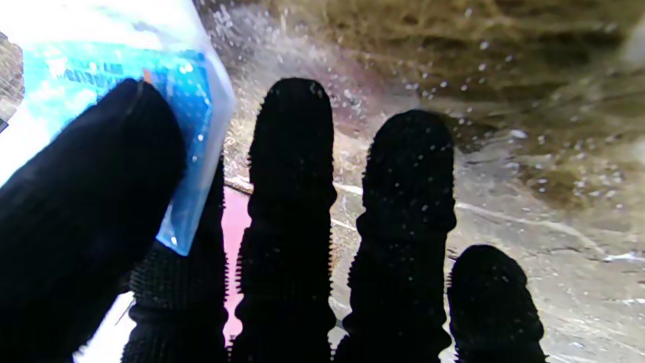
Question: Now determine: the spot at (235, 24) or the spot at (339, 13), which is farther from the camera?
Answer: The spot at (235, 24)

Question: How far into the scene is the spot at (267, 208), counting from the camera in inches?
Answer: 4.0in

Question: How far off is the spot at (620, 340) from whoever took this picture in inches?
Answer: 6.4in

Question: Estimate how far from the lens the spot at (145, 282) is. Use inches.
Answer: 3.9in

Question: Can you tell how far the spot at (418, 147) is from the camera in inches?
Answer: 3.8in

Question: Depth to the spot at (298, 98), please. Use inches.
Answer: 3.9in

Question: Roughly how far is the spot at (298, 98) from the spot at (418, 147) in the actual scene in inches?
Answer: 1.1in

Question: how far the spot at (267, 208) from the spot at (145, 282)
Use inches.
Answer: 1.4in

